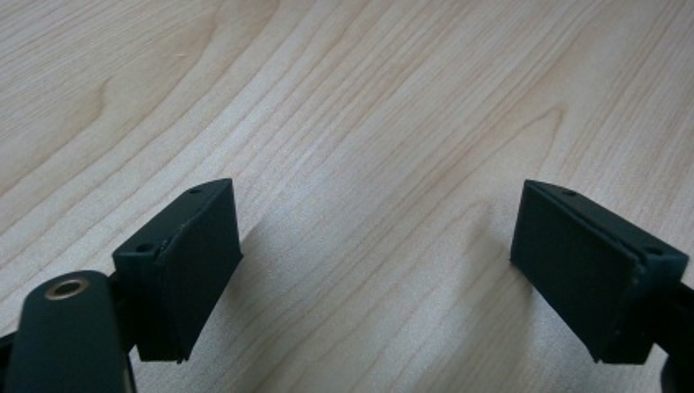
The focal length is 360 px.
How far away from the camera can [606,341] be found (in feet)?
0.202

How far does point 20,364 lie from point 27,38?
0.153m

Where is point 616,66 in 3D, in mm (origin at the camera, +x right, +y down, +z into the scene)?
(103, -50, 134)

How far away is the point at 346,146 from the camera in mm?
119

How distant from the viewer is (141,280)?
0.206 ft

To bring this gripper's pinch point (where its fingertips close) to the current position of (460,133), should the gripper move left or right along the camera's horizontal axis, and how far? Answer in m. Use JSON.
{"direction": "right", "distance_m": 0.029}

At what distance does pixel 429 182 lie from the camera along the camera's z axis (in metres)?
0.113

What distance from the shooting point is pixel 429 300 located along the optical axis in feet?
0.318

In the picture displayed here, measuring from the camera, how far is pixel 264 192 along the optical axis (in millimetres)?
111

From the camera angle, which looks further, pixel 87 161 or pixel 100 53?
pixel 100 53

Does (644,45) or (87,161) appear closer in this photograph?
(87,161)

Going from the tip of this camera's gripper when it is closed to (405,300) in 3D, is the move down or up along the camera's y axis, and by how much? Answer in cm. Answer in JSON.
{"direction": "down", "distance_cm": 2.1}

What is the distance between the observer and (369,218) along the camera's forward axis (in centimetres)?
10.7

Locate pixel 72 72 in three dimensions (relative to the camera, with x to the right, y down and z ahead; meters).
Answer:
(-0.104, -0.047, 0.133)

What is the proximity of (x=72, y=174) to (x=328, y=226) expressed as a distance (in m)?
0.085

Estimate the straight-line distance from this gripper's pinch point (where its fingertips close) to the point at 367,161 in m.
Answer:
0.019

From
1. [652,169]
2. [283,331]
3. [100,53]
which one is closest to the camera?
[283,331]

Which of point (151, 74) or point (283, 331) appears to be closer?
point (283, 331)

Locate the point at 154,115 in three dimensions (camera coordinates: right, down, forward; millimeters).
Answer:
(-68, -29, 125)

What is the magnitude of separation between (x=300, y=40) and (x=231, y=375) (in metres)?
0.119

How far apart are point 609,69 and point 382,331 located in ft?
0.426

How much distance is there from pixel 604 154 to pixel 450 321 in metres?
0.078

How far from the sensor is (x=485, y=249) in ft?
0.338

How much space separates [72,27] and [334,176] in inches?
5.07

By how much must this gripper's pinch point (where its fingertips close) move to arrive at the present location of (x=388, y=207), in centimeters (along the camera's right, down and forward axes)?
(0.3, -0.4, -0.5)

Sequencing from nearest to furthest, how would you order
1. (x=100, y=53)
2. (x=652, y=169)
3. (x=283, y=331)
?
(x=283, y=331)
(x=652, y=169)
(x=100, y=53)

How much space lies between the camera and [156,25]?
0.474ft
